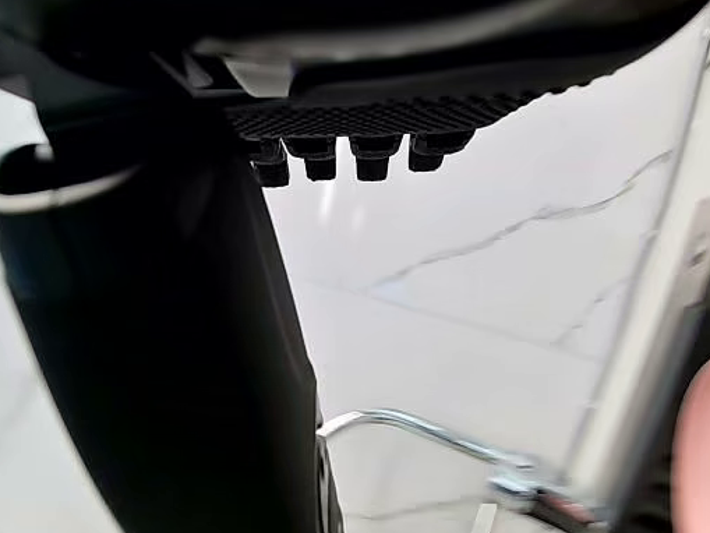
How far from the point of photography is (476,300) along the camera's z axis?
503mm

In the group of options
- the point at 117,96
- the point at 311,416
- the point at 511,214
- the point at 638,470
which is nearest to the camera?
the point at 117,96

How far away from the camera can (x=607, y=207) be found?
1.509ft

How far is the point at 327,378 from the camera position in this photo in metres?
0.564

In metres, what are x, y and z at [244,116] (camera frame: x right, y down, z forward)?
(-0.018, -0.025, 0.068)

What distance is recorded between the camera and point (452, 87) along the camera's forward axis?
6.1 centimetres

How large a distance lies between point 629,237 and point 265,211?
49.3cm

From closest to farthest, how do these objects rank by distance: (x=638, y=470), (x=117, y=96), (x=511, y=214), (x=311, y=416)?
(x=117, y=96) → (x=311, y=416) → (x=638, y=470) → (x=511, y=214)

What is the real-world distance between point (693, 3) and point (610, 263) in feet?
1.554

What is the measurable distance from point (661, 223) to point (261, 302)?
50.4cm

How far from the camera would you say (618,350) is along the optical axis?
1.520 feet

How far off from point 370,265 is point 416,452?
0.246 m

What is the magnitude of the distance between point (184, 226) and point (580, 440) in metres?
0.551

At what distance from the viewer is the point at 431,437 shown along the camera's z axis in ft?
1.521

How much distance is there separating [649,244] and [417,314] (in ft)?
0.827

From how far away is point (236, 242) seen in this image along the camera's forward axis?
57mm

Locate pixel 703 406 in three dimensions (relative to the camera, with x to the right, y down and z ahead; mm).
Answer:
(245, 99, 308)

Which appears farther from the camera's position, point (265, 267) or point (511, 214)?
point (511, 214)

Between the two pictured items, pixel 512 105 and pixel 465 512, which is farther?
pixel 465 512

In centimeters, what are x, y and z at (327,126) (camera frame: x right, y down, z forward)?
(-0.5, -2.7, 8.0)

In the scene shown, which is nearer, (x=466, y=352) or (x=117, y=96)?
(x=117, y=96)

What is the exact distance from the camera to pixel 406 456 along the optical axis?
55.2cm

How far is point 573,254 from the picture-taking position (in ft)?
1.550
